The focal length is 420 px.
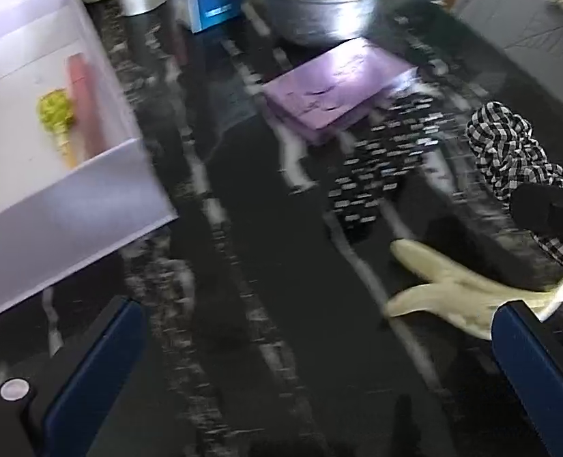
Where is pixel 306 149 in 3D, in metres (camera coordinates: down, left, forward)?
(-0.045, -0.014, 0.236)

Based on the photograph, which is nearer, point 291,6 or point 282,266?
point 282,266

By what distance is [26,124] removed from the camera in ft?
0.83

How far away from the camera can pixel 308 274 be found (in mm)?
195

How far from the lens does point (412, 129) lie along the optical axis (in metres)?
0.21

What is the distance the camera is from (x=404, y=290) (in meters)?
0.19

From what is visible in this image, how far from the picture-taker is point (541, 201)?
135mm

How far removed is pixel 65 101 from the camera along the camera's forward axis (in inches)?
9.12

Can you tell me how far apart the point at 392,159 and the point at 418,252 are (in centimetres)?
4.9

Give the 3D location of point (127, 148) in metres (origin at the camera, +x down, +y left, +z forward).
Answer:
(-0.032, 0.065, 0.164)

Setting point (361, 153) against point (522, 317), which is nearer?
point (522, 317)

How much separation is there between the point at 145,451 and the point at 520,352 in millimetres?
146

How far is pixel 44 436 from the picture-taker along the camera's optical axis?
2.48 inches

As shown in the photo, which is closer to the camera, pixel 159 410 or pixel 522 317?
pixel 522 317

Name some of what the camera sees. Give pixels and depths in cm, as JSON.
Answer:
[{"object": "black marble-veined table", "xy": [289, 399], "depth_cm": 16.4}, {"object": "yellow-green lollipop", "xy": [56, 120], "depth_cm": 23.0}, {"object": "thin pink stick", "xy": [86, 103], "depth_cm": 24.5}]

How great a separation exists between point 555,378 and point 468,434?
98 mm

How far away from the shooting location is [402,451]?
149mm

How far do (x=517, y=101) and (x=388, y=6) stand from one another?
0.497 feet
